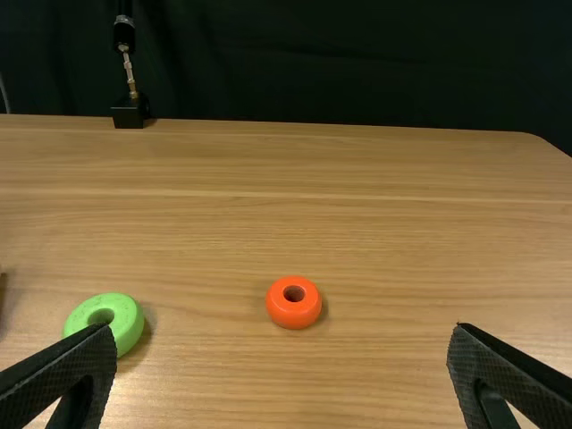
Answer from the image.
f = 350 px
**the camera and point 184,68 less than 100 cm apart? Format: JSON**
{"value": true}

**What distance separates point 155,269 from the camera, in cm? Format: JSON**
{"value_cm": 31.3}

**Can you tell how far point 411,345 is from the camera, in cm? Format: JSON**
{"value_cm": 26.0}

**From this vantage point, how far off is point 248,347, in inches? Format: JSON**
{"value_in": 10.0}

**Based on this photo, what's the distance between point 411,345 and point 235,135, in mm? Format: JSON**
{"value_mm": 409}

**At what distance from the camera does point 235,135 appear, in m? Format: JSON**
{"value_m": 0.554}

